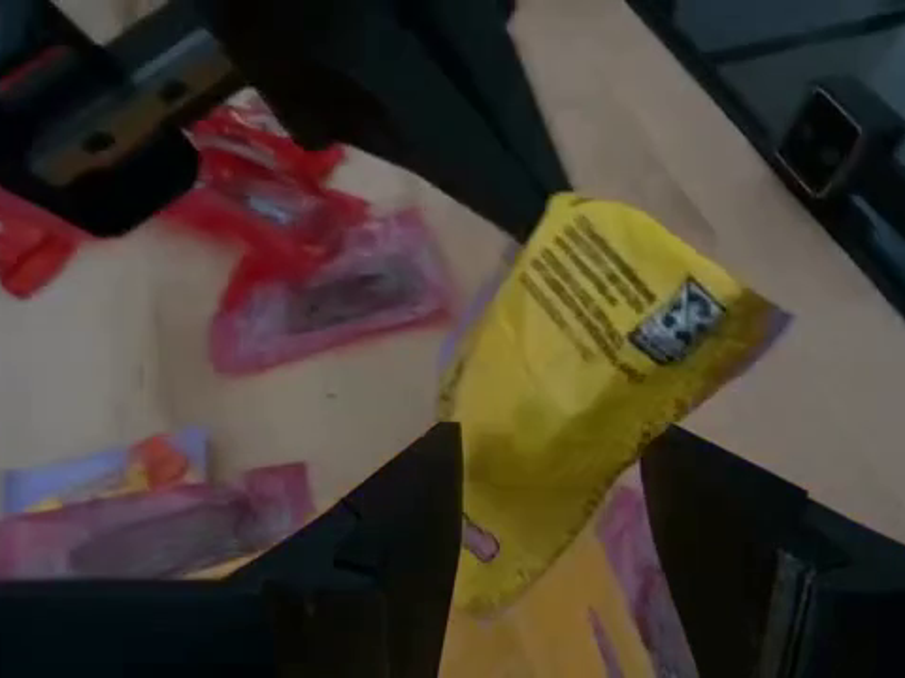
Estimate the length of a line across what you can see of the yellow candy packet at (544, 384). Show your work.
Actual span ≈ 3.6 cm
Edge pixels: (480, 320), (627, 466)
Span in pixels = sqrt((627 - 480)^2 + (466 - 320)^2) = 207 px
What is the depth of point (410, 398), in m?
0.27
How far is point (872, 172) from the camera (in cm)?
29.3
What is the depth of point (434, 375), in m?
0.27
